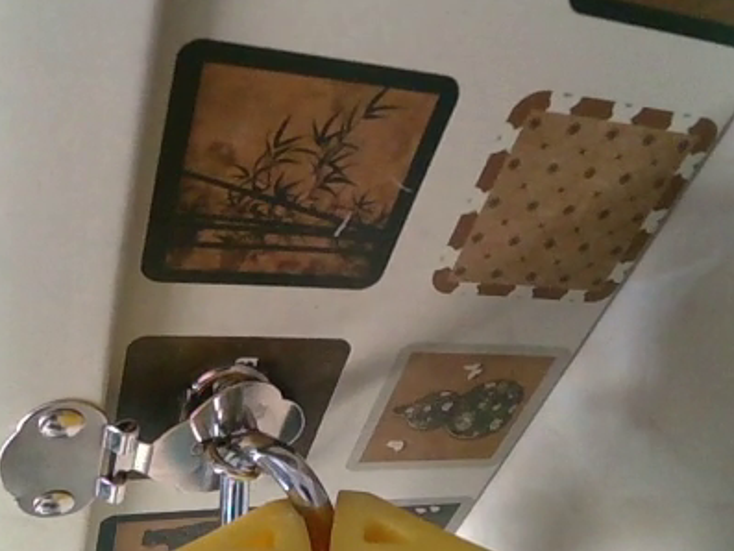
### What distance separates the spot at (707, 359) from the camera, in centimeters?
Roughly 9cm.

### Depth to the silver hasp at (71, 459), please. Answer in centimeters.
9cm or so.

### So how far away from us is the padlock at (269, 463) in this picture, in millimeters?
Its depth is about 90mm.

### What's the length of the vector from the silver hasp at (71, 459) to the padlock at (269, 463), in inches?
roughly 1in

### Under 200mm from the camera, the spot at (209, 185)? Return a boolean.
true

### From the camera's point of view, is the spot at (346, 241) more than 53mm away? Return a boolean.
true

